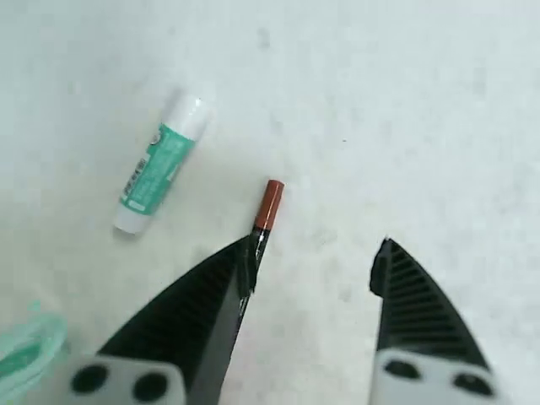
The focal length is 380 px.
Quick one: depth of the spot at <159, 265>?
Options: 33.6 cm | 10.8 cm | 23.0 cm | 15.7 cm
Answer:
23.0 cm
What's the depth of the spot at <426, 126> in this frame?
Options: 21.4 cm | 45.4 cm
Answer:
21.4 cm
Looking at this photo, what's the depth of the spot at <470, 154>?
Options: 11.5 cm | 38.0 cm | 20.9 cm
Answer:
20.9 cm
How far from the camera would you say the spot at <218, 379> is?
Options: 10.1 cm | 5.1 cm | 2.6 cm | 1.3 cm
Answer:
10.1 cm
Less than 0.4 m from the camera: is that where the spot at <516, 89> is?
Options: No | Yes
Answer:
Yes
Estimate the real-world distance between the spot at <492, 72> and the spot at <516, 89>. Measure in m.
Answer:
0.015 m
